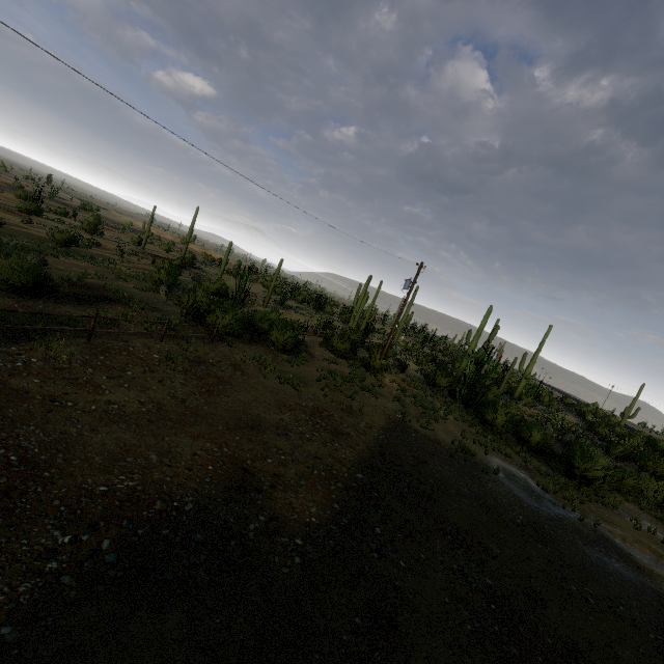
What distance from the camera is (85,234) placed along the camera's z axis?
144 feet

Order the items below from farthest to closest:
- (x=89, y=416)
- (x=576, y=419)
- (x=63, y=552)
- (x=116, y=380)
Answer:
(x=576, y=419) > (x=116, y=380) > (x=89, y=416) > (x=63, y=552)

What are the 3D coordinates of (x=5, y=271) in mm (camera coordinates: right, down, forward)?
(-11095, -2064, 11289)

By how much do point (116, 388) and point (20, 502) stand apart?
4082mm

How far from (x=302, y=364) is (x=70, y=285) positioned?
11.9 m

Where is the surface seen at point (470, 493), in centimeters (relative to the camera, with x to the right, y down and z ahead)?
(439, 511, 1052)

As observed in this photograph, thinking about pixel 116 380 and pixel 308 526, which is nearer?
pixel 308 526

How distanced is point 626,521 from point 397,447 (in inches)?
444

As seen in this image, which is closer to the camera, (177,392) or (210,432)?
(210,432)

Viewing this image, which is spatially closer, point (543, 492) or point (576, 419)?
point (543, 492)

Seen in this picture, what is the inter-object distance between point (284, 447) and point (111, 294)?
14190mm

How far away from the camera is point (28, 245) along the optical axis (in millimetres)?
21984

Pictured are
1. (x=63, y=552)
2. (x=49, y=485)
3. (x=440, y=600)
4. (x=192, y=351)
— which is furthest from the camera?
(x=192, y=351)

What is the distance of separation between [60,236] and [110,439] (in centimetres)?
2839

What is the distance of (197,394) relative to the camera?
9.68 metres

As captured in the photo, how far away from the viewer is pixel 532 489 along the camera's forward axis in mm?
13539

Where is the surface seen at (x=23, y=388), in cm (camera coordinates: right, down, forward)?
(-643, 118, 691)

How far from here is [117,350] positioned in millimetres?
10383

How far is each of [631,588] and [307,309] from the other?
49.2m

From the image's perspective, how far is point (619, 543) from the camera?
11.7 metres

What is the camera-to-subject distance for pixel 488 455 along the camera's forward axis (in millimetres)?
15492

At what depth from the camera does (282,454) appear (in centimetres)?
828

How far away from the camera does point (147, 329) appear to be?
42.4 feet
